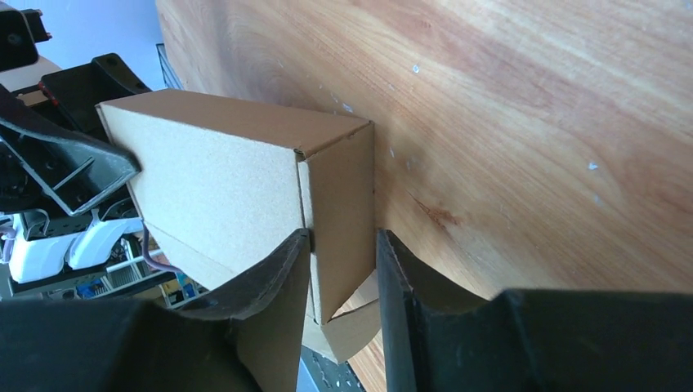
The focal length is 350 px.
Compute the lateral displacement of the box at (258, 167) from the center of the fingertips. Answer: 31 millimetres to the left
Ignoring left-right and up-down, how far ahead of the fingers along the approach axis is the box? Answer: 26 millimetres
